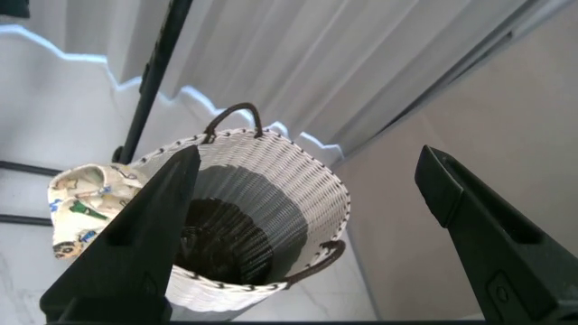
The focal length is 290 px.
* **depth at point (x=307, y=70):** 1.189 meters
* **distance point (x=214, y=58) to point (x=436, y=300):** 1.184 meters
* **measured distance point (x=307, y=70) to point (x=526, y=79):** 0.756 meters
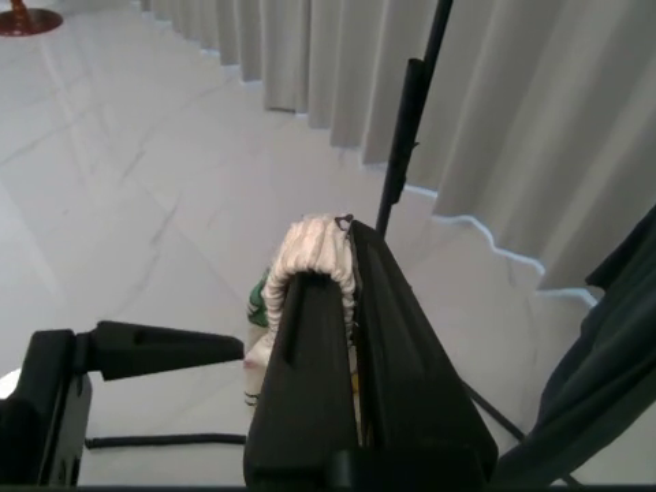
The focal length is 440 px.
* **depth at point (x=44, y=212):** 1.427 meters
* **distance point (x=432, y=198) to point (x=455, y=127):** 0.284 meters
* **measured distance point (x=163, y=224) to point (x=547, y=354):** 1.210 meters
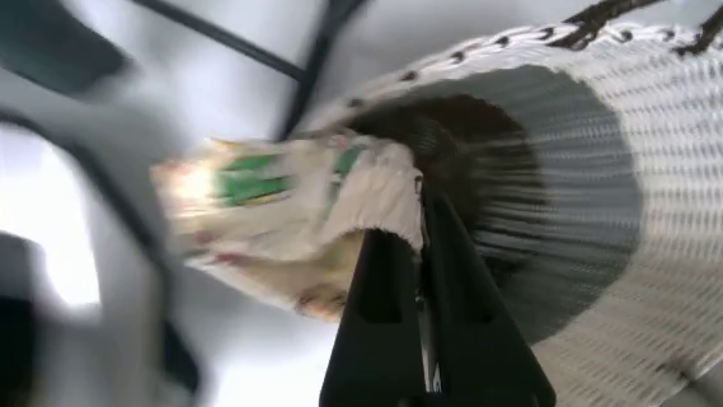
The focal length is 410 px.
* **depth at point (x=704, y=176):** 0.444 meters
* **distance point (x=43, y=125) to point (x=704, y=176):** 0.827 meters
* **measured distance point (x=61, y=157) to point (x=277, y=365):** 0.452 meters
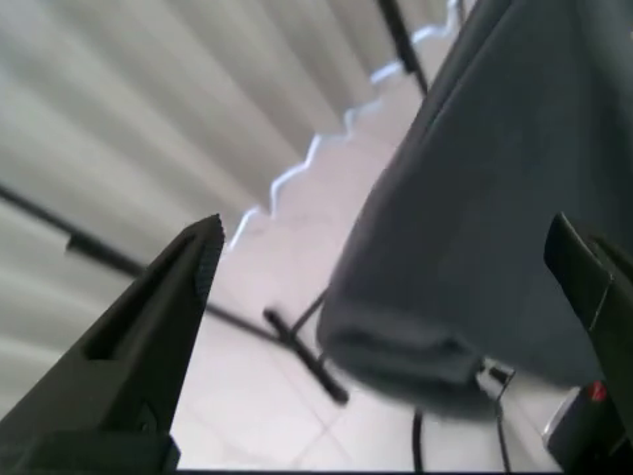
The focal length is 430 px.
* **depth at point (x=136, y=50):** 1.150 meters
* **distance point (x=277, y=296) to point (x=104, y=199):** 0.597 meters
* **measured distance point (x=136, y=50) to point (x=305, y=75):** 0.508 meters
